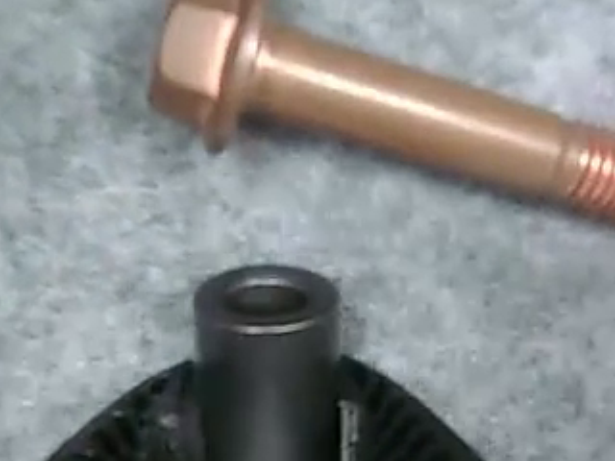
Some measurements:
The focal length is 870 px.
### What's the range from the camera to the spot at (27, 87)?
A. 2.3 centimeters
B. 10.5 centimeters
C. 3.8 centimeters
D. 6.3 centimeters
B

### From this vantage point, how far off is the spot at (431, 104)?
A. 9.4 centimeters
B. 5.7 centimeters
A

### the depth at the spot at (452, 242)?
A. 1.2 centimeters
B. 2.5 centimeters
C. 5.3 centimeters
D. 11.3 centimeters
D

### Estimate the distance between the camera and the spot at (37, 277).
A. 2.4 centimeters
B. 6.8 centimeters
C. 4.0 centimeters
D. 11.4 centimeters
D

